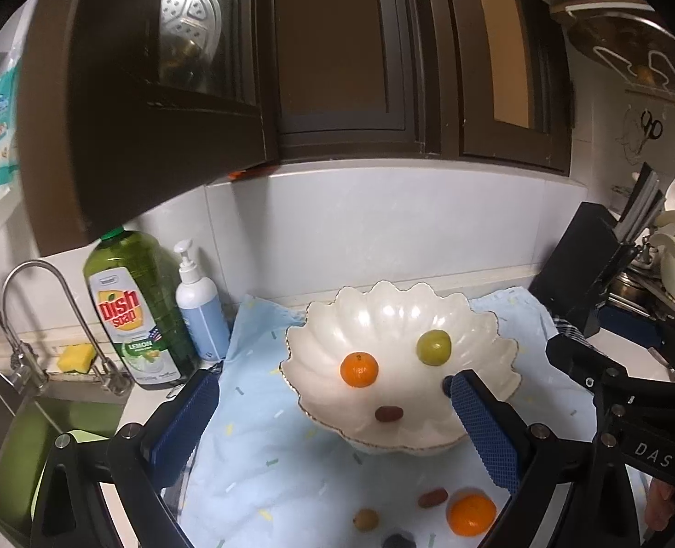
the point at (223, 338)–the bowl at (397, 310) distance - 10.3 in.
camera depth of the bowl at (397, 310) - 16.7 in.
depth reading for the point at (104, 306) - 10.0 in.
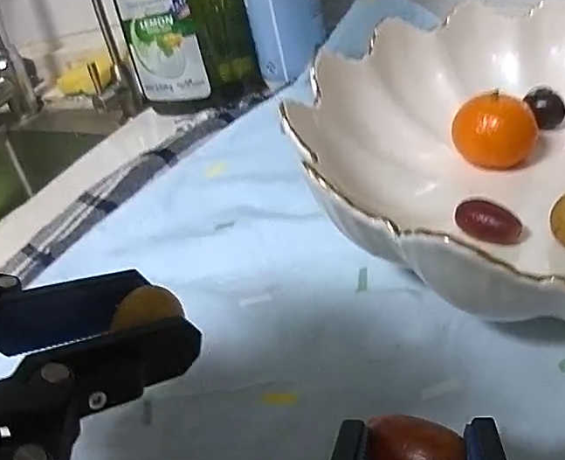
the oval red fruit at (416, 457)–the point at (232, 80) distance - 15.1 in.
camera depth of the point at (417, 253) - 6.2 in.
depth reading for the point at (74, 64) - 28.0 in.
